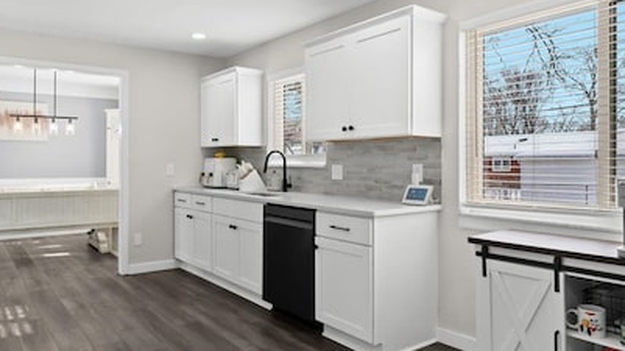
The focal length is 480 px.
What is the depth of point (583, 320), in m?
2.10
